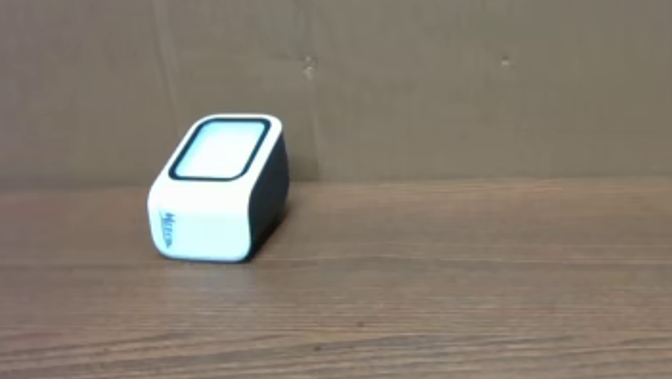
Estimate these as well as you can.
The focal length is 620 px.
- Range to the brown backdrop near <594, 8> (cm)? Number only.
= 53.7
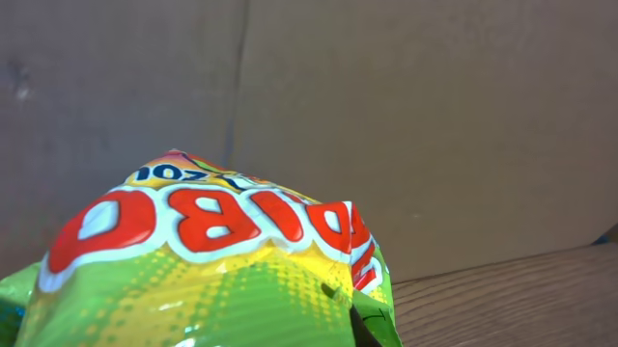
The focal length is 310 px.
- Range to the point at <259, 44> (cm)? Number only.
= 16.8
